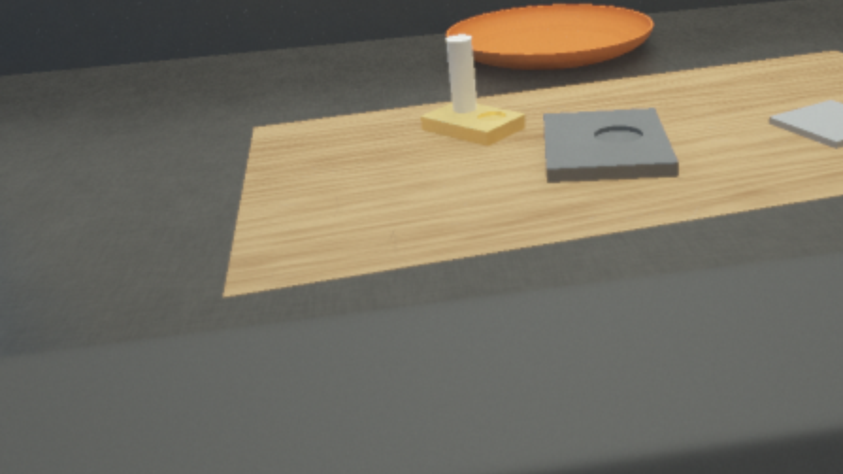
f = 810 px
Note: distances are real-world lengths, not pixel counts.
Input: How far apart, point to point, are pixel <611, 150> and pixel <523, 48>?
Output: 34.0 centimeters
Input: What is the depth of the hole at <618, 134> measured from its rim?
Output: 0.4 centimeters
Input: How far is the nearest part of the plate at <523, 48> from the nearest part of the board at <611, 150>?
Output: 12.9 centimeters
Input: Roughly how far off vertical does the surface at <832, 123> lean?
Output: 90 degrees
